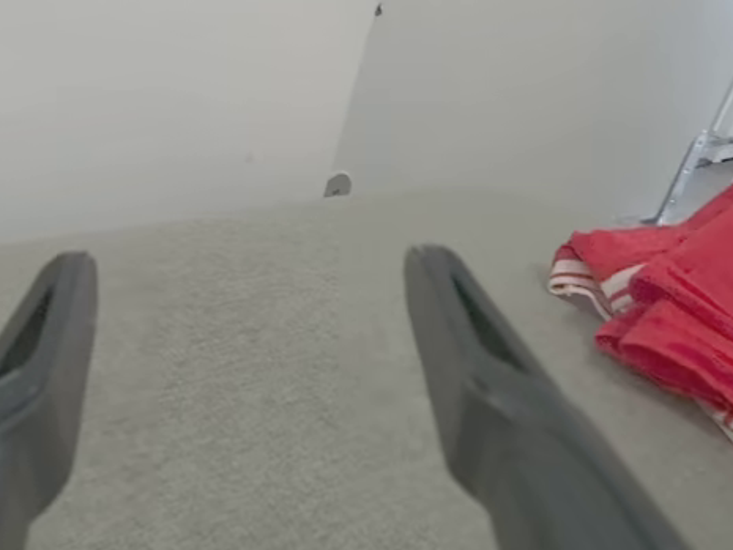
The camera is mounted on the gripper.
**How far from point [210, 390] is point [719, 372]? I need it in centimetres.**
21.8 centimeters

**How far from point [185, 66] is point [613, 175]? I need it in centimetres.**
82.5 centimeters

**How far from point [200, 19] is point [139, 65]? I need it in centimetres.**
5.8 centimeters

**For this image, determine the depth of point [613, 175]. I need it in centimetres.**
120.9 centimeters

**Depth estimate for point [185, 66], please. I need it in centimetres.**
54.9 centimeters

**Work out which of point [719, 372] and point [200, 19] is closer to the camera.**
point [719, 372]

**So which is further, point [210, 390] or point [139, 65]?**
point [139, 65]

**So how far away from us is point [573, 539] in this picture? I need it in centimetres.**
6.9 centimeters

